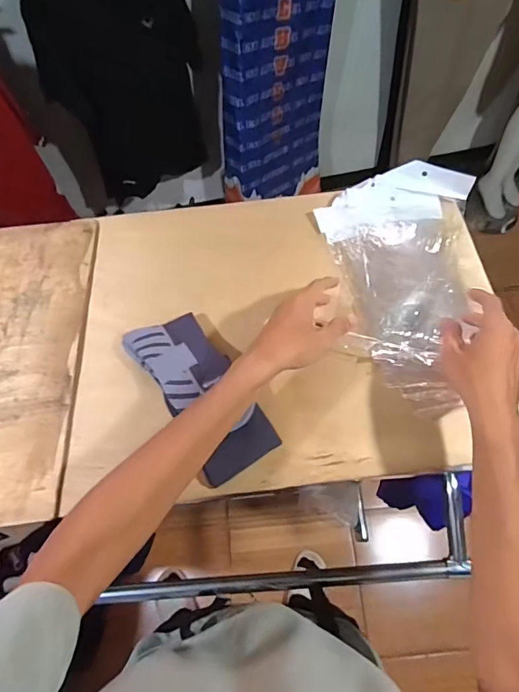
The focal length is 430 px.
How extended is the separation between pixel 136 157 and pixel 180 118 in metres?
0.225

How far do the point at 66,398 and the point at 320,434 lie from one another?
314 mm

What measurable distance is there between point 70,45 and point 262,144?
61.8 cm

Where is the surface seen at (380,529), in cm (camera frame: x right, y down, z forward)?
(38.0, 57.2, 136.0)

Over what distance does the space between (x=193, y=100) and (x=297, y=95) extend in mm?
366

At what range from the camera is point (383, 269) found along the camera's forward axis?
1.933 feet

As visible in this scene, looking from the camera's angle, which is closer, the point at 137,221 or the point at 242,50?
the point at 137,221

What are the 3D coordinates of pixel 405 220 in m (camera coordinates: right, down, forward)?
(0.221, -0.190, 0.636)

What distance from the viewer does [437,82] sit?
1417mm

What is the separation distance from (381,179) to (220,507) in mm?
1177

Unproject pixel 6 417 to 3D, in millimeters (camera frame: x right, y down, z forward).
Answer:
(-305, 86, 540)

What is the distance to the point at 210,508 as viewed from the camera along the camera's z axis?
4.823 ft

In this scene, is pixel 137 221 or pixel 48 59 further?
pixel 48 59

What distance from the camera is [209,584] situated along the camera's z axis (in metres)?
0.603

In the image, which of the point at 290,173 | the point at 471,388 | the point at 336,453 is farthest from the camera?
the point at 290,173

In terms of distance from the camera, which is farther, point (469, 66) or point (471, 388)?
point (469, 66)

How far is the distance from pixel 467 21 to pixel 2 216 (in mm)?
1499

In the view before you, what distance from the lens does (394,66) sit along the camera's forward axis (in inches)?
59.97

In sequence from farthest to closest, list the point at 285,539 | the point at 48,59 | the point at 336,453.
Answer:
the point at 285,539
the point at 48,59
the point at 336,453

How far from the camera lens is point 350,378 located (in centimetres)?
54.3

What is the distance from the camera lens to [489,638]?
370mm

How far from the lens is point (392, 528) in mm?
1348

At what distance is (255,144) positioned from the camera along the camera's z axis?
4.691 ft
